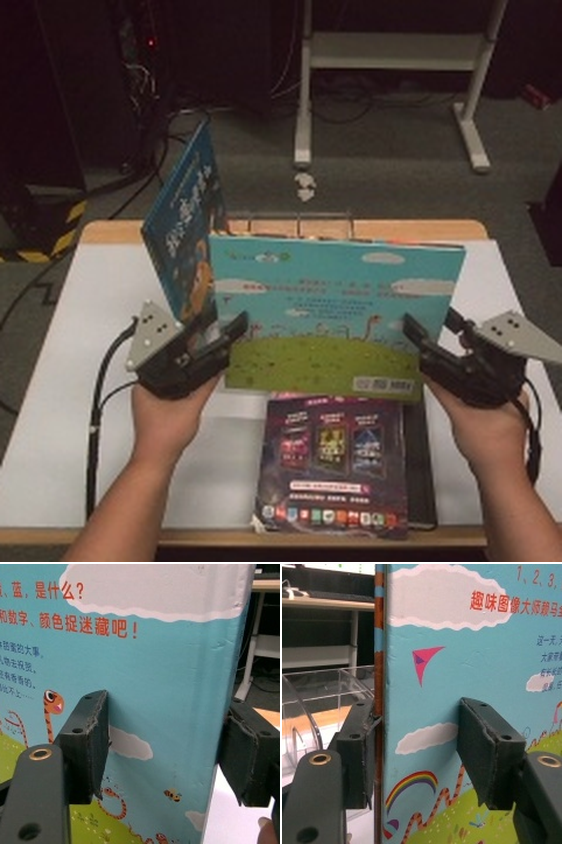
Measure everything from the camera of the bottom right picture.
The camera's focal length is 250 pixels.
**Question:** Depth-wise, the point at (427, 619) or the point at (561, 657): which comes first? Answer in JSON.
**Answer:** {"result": "point at (427, 619)"}

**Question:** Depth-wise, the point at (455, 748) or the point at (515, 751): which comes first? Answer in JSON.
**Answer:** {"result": "point at (515, 751)"}

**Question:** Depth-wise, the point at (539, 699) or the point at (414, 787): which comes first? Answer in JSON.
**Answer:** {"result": "point at (414, 787)"}

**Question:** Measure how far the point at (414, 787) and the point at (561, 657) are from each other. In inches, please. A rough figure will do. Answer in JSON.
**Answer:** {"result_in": 5}

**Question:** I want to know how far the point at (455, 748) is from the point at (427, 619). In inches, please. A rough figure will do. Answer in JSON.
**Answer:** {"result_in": 2}

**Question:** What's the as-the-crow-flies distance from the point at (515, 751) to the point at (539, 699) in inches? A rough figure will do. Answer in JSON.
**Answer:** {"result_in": 4}

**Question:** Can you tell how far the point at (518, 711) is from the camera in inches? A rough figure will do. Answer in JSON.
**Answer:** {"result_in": 6}

